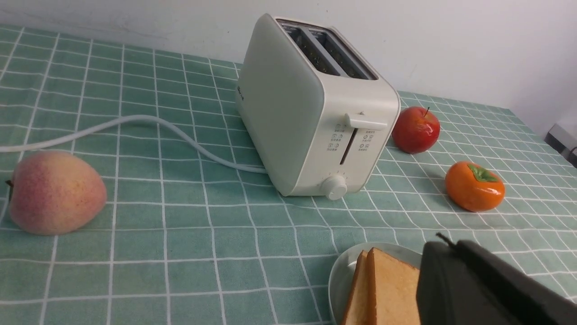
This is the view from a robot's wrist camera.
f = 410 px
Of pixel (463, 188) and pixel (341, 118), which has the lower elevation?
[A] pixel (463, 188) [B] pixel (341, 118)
[A] pixel (463, 188)
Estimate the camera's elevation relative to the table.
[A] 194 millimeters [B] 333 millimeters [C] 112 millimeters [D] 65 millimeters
[B] 333 millimeters
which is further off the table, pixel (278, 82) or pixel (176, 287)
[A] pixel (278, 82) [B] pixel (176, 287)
[A] pixel (278, 82)
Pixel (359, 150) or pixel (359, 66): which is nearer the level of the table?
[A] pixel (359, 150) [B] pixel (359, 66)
[A] pixel (359, 150)
